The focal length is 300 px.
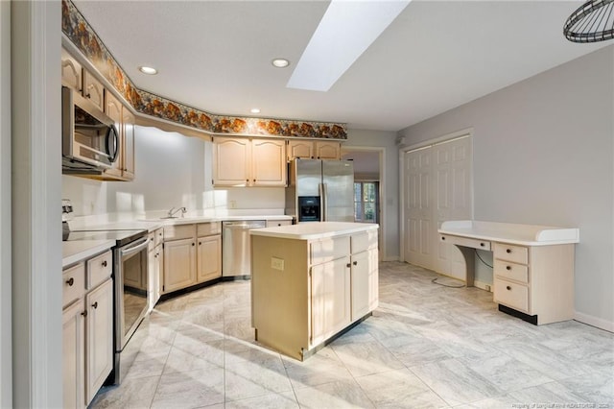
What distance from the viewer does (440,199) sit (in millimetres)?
4500

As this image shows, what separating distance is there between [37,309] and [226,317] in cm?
248

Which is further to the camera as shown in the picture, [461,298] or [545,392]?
[461,298]

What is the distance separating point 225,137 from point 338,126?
1.88 metres

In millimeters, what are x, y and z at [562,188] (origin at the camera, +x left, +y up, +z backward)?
(-2490, 154, -2879)

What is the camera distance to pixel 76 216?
2537mm

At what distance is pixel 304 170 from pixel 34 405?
157 inches

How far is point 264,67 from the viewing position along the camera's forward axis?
288cm

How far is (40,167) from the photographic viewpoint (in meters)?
0.63

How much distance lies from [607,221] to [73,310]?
387 cm

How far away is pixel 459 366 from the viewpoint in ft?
6.59

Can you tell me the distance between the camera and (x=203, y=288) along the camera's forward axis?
388cm

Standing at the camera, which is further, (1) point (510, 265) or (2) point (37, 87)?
(1) point (510, 265)

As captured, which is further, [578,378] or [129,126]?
[129,126]

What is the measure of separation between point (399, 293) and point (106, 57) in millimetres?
3799

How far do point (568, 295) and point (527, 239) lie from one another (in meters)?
0.62

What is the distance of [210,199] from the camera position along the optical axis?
14.9 feet

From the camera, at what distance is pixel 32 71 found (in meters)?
0.60

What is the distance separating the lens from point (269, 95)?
3.65 m

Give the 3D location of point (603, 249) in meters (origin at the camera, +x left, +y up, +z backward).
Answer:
(-2.60, -0.39, -2.59)

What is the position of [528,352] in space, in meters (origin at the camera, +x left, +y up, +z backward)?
(-1.63, -1.09, -2.18)

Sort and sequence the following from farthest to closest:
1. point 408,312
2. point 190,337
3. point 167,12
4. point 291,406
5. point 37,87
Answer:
point 408,312, point 190,337, point 167,12, point 291,406, point 37,87

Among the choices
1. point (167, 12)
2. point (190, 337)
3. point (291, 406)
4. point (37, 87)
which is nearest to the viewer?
point (37, 87)
